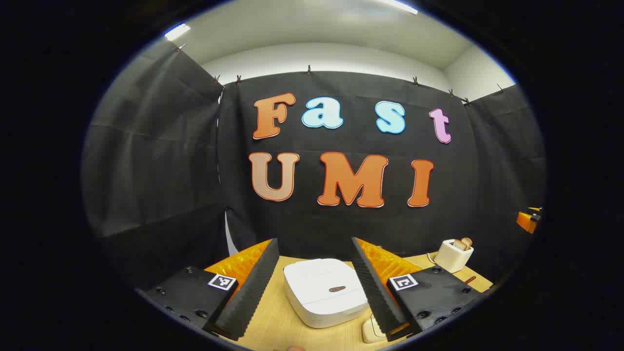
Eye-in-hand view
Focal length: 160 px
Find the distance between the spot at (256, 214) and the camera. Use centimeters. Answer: About 88.7 centimeters.
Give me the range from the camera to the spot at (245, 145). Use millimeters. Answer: About 878 millimeters.
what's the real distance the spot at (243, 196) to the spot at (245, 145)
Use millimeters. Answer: About 367 millimeters.
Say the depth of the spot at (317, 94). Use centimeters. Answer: About 81.9 centimeters.
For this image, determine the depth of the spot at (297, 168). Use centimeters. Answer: About 82.4 centimeters.
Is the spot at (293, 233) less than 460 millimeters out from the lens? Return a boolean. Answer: False
